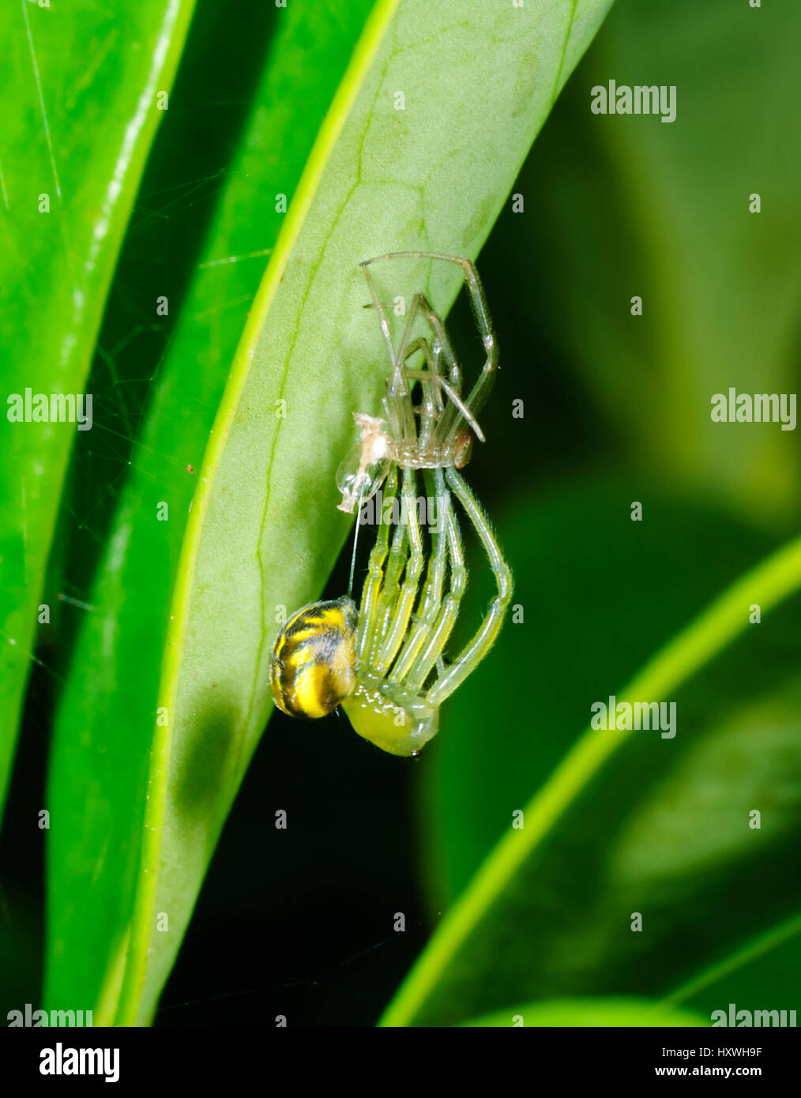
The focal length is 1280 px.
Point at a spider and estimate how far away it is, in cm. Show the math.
Position in the image: (393, 594)
Edge pixels: (367, 739), (455, 256)
Span in pixels = √((455 - 367)² + (739 - 256)²) = 491 px
Actual span ≈ 1.9 cm
Depth = focal length × actual span / span in pixels = 1280 × 1.9 / 491 = 5.0 cm
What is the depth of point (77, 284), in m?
0.04
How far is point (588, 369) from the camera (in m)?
0.06
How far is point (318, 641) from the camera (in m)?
0.05
